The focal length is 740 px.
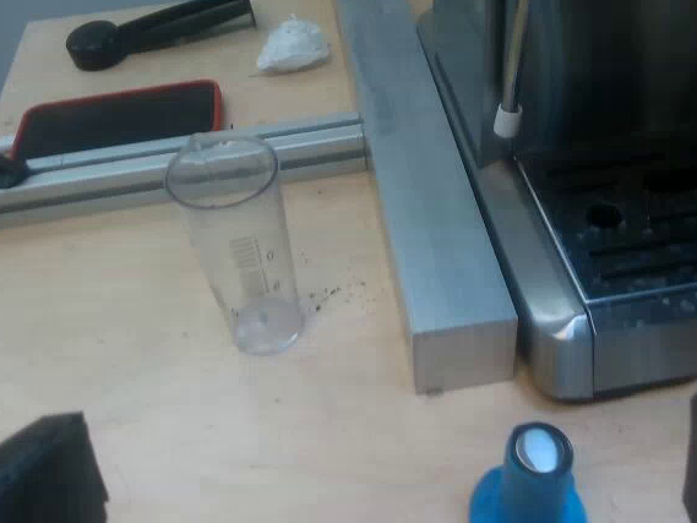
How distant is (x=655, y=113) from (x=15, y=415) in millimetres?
384

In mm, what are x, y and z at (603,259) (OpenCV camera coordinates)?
(123, -1, 358)

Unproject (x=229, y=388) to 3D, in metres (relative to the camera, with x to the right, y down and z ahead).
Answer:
(-0.063, 0.068, 0.396)

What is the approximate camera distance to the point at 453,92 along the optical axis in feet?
1.516

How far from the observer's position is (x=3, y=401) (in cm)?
40.5

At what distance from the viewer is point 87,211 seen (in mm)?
504

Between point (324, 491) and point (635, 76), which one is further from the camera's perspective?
point (635, 76)

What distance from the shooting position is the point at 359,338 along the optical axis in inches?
16.15

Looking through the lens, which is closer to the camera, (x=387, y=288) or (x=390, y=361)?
(x=390, y=361)

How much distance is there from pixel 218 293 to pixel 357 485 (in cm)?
11.8

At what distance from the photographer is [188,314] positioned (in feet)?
1.427

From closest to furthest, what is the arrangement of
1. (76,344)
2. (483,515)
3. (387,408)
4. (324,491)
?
(483,515), (324,491), (387,408), (76,344)

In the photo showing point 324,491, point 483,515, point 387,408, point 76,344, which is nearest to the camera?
point 483,515

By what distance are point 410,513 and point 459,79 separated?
25.7 cm

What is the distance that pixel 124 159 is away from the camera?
501 mm

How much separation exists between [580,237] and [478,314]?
69 mm

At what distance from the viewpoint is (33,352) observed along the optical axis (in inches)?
16.81

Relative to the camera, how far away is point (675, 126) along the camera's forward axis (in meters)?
0.421

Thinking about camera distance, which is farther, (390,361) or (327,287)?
(327,287)

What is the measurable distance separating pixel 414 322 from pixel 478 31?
0.534ft

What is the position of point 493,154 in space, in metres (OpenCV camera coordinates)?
(0.080, -0.059, 0.414)

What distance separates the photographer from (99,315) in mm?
442

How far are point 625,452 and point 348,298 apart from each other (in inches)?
6.70
